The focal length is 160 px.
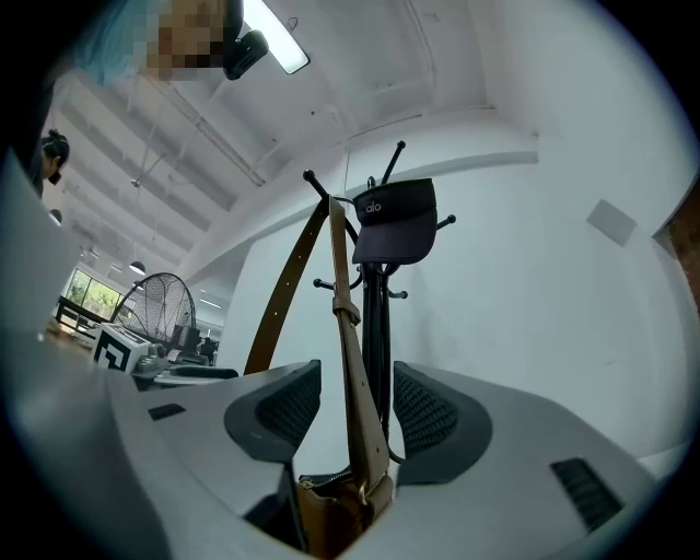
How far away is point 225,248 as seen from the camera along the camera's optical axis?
174.8 cm

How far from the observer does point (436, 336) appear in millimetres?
486

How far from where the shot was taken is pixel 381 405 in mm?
212

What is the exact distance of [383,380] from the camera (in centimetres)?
24.5

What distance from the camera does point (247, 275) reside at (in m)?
1.226

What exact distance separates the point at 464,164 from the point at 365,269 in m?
1.005

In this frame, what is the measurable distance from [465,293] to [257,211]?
212.5cm

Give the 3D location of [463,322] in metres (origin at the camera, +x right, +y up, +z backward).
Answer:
(0.356, -0.138, -0.467)

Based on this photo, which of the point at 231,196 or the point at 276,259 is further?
the point at 231,196

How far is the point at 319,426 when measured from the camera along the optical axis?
19.28 inches

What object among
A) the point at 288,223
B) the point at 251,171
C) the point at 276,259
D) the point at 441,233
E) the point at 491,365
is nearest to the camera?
the point at 491,365

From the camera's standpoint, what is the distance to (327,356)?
61.8 cm

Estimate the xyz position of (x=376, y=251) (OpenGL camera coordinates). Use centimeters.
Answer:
(3.5, 4.1, -23.5)

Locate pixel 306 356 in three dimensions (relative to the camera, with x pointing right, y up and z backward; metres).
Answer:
(-0.197, -0.329, -0.657)

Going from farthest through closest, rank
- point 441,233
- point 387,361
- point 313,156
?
point 313,156 → point 441,233 → point 387,361

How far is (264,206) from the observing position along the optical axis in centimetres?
169.5

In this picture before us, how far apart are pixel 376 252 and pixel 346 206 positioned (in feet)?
2.923

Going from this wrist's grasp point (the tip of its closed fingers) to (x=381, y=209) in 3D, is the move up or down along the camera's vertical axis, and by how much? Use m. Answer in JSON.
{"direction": "up", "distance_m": 0.158}

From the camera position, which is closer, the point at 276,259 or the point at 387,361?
the point at 387,361

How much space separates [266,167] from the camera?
1968 mm

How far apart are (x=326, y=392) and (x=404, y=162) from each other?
4.298ft

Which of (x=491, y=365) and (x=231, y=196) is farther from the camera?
(x=231, y=196)

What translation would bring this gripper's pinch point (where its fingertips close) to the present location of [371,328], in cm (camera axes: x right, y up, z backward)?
(4.0, -3.5, -17.9)

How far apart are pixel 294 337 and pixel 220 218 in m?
3.769

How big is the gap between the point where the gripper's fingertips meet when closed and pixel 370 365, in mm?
181

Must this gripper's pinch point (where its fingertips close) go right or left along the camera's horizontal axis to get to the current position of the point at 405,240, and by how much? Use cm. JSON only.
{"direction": "right", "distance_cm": 8.2}

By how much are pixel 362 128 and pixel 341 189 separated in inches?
44.64
